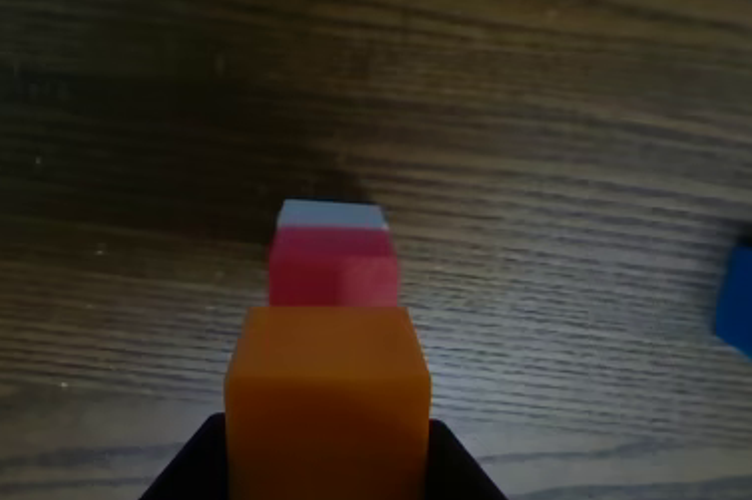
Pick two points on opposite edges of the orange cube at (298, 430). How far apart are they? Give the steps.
Real size ≈ 2.6 cm
Opposite edges: (228, 430), (427, 430)
Size in the image = 427 - 228 = 199 px
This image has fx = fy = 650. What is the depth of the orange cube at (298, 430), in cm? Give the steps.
Depth = focal length × real size / size in the image = 650 × 2.6 / 199 = 8.5 cm
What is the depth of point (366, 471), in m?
0.09
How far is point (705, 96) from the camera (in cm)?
17.0
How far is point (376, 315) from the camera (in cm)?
10.1
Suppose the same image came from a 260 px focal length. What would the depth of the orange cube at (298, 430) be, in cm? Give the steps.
Depth = focal length × real size / size in the image = 260 × 2.6 / 199 = 3.4 cm
